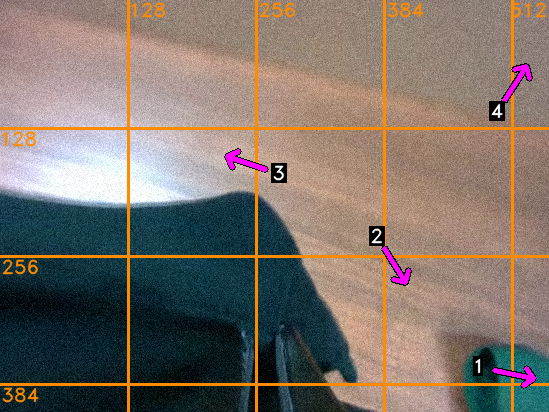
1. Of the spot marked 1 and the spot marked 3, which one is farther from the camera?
The spot marked 3 is the farther one.
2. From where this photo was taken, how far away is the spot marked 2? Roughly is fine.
It's roughly 0.39 meters from the lens.
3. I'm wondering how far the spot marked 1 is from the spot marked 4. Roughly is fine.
About 0.31 meters.
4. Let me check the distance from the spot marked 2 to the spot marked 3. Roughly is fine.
I get 0.26 meters.
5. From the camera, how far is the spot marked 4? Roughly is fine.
It's roughly 0.40 meters from the lens.
